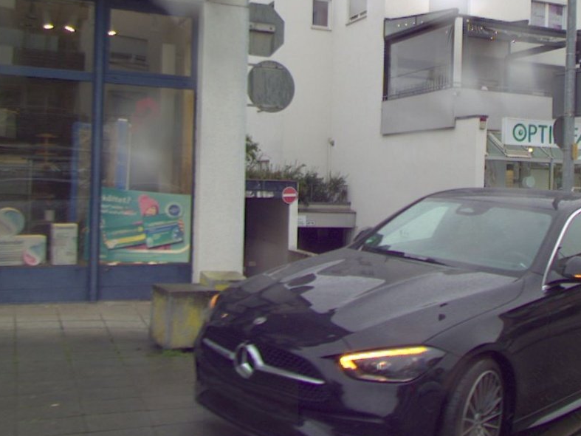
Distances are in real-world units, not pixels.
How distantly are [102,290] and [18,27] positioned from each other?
153 inches

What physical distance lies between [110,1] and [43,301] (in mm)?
2954

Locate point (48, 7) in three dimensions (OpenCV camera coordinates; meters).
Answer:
(-2.69, -2.27, 8.30)

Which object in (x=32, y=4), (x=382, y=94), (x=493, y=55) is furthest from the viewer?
(x=493, y=55)

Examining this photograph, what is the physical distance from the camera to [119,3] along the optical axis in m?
7.55

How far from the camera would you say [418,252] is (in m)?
4.84

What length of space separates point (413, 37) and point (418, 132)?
4.81m

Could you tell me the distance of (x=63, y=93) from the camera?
47.8ft

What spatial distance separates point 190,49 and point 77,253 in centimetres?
240

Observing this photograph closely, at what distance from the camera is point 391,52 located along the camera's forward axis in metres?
27.6

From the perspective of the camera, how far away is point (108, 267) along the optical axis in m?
7.63

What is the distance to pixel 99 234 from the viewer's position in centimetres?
794

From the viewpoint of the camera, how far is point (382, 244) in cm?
538

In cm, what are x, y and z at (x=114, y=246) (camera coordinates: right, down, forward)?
(-185, 28, 795)

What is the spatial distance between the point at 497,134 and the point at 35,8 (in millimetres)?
17733

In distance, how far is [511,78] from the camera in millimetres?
29410

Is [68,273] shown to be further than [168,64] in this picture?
No

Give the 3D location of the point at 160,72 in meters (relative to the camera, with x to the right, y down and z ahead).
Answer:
(-1.34, -1.48, 7.72)

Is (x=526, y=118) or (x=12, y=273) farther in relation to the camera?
(x=526, y=118)

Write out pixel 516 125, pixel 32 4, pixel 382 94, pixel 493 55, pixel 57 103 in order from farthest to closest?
pixel 493 55 > pixel 382 94 > pixel 516 125 > pixel 57 103 > pixel 32 4

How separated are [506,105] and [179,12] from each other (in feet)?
58.6

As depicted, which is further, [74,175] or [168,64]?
[168,64]

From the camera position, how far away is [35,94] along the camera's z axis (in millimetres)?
14925
